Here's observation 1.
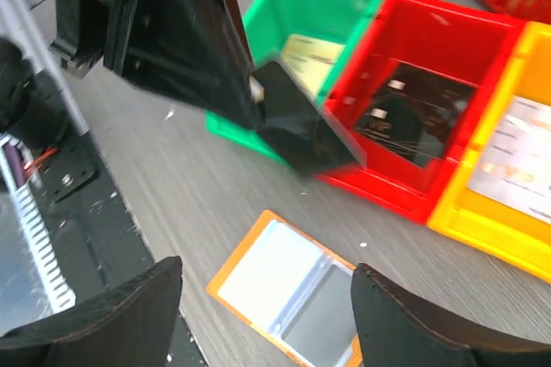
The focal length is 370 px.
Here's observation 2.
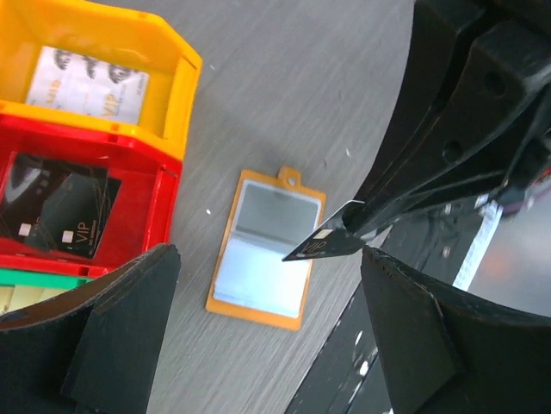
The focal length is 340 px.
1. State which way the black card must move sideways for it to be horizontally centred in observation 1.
left
